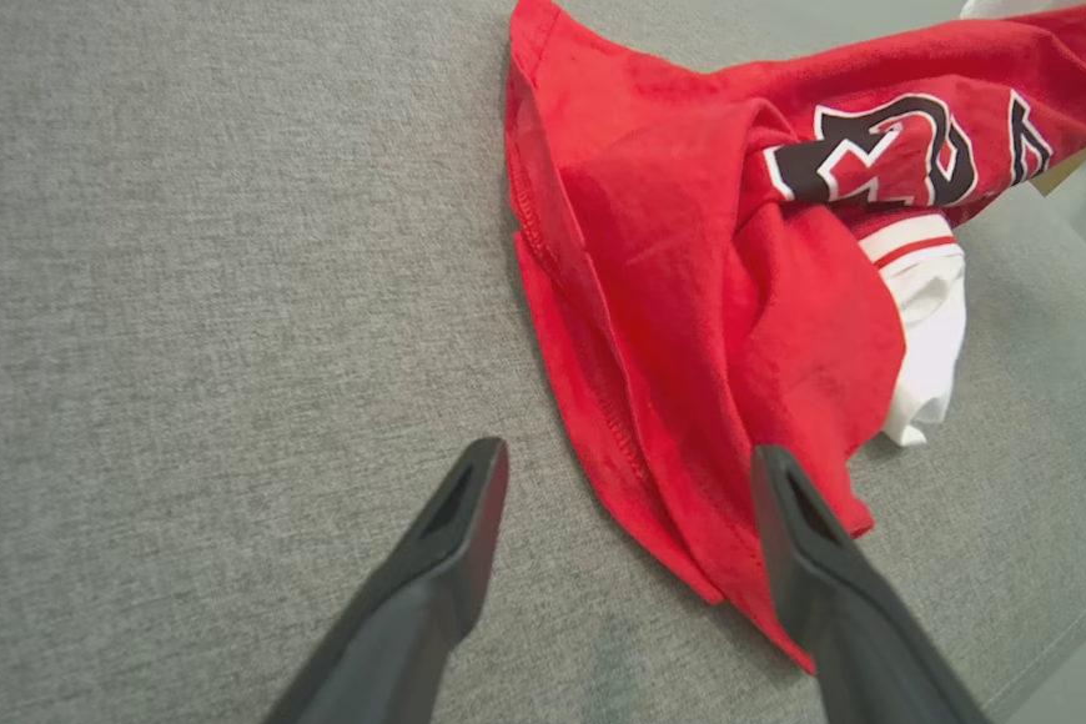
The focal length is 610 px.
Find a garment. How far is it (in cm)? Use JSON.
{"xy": [684, 250], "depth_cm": 15.4}
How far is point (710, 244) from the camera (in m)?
0.152
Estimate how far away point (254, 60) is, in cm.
17.3
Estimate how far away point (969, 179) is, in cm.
20.0
